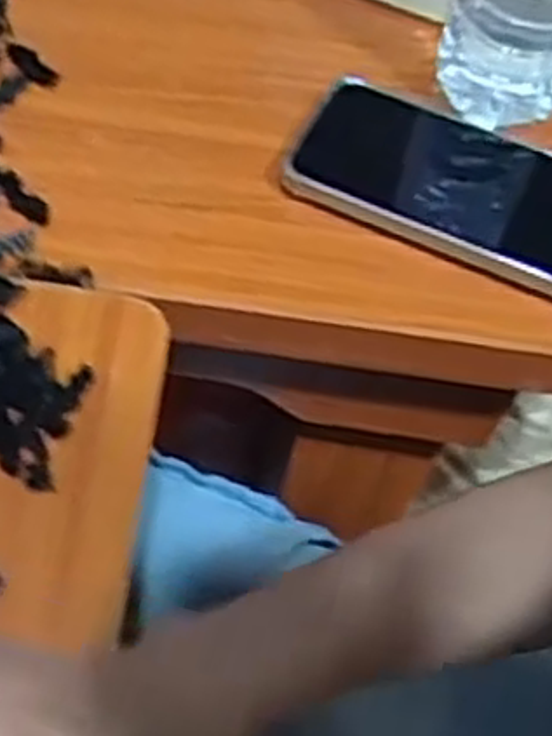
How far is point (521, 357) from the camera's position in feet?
1.716

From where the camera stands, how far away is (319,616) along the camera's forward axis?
38.0 centimetres

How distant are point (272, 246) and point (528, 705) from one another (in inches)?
9.91

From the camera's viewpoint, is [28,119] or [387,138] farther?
[387,138]

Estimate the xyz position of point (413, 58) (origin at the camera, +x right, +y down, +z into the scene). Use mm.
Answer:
(74, -171, 643)

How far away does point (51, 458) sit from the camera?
17.43 inches

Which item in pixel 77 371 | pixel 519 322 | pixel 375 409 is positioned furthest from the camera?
pixel 375 409

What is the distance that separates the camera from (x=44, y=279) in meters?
0.498

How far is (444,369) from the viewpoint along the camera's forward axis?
21.07 inches

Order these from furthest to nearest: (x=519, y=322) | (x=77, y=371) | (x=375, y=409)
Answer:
(x=375, y=409)
(x=519, y=322)
(x=77, y=371)

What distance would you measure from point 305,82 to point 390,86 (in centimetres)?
4.9

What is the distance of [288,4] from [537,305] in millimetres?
231

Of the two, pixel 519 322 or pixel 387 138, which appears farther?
pixel 387 138

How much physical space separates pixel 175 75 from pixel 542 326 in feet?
0.751

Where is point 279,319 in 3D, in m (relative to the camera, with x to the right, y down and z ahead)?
(0.001, -0.022, 0.513)

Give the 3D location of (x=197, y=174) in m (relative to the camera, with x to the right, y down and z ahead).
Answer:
(-0.039, -0.094, 0.552)

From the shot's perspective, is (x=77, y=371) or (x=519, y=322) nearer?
(x=77, y=371)

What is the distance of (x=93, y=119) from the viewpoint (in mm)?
565

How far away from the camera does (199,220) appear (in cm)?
53.6

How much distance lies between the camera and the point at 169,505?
604 millimetres

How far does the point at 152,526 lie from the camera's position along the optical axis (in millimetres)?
577

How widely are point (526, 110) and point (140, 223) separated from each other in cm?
22.0

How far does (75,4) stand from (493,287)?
0.910 feet
